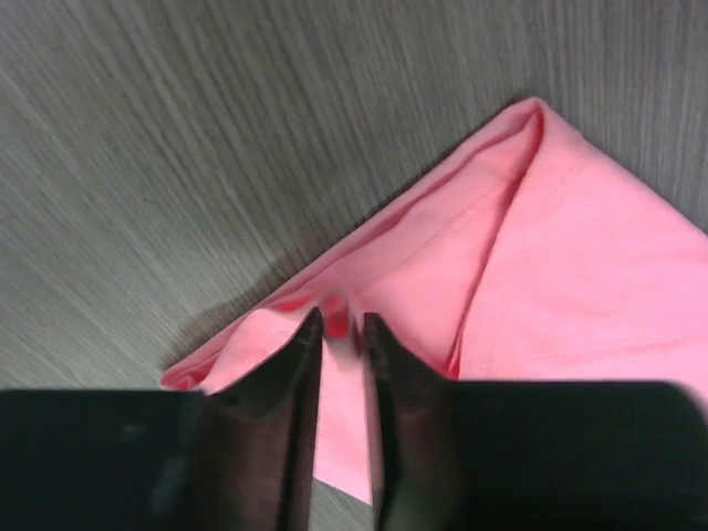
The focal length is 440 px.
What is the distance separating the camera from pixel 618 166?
0.593 ft

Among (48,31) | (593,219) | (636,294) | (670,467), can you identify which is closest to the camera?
(670,467)

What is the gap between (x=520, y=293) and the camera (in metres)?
0.205

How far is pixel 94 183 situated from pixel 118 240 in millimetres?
20

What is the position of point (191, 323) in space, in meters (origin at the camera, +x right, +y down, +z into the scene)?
(-0.063, 0.021, 0.166)

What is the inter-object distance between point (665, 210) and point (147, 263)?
0.744ft

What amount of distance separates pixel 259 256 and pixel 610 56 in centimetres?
14.8

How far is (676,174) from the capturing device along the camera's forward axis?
0.649 ft

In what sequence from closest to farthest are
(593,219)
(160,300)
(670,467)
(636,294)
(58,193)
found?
1. (670,467)
2. (58,193)
3. (160,300)
4. (593,219)
5. (636,294)

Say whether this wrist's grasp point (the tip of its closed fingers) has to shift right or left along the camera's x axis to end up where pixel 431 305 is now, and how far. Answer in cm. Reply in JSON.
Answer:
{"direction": "right", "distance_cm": 3.8}

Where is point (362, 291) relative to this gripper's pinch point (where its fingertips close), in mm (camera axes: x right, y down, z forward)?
(6, -8, 31)

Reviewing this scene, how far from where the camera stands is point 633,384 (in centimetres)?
3.4

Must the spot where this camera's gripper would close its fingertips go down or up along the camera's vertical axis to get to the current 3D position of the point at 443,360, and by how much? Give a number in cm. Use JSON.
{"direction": "down", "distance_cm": 2.7}

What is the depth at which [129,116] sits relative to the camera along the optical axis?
0.124m

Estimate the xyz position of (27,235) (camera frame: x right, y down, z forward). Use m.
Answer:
(-0.101, -0.010, 0.133)

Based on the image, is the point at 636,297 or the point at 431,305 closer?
the point at 431,305

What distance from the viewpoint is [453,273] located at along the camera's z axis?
0.190m

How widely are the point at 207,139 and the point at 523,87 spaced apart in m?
0.111

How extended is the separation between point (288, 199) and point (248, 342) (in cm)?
5.7

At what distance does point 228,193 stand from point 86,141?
42 millimetres

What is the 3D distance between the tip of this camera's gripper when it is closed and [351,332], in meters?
0.037

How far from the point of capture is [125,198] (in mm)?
135

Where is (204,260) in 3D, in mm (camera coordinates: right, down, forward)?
(-54, -3, 154)

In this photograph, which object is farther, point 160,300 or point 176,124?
point 160,300

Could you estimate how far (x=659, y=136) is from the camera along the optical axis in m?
0.183

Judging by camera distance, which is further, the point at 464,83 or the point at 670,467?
the point at 464,83

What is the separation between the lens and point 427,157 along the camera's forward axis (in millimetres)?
158
